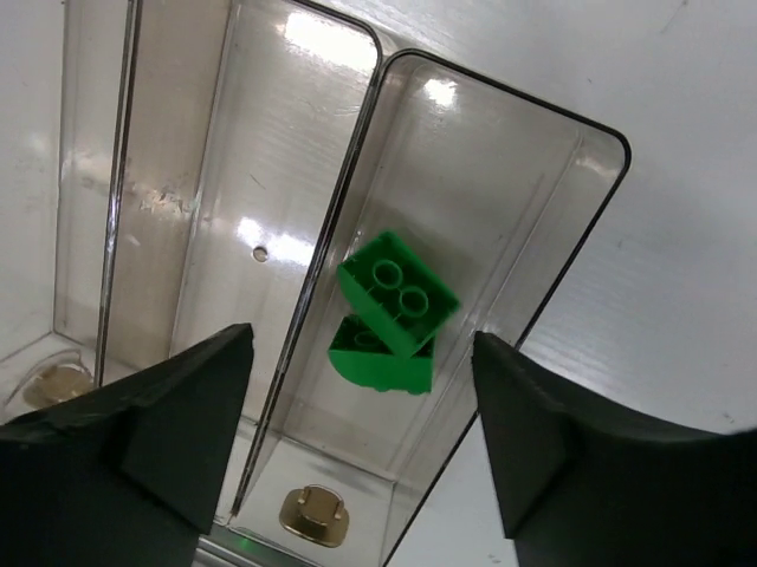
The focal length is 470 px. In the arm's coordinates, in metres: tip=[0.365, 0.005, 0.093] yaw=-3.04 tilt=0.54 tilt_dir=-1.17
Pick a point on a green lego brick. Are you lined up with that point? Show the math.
Green lego brick: pixel (390, 288)
Spot straight below the gripper: (384, 287)
Gap right in the image ≈ 0.003 m
Gap up in the image ≈ 0.000 m
Image right, in the arm's axes = (cos(yaw), sin(yaw)) = (cos(-3.04), sin(-3.04)) = (-0.995, -0.101)
Image up, in the arm's axes = (-sin(yaw), cos(yaw)) = (0.101, -0.995)
Move = gap right × image right + gap up × image up = 0.003 × (-0.995, -0.101) + 0.000 × (0.101, -0.995) = (-0.003, 0.000) m
Target = tip + move = (0.365, 0.005) + (-0.003, 0.000) = (0.362, 0.005) m
Length of the move = √((-0.003)² + 0.000²) = 0.003 m
Lined up (within 0.02 m)? 0.003 < 0.02, so yes
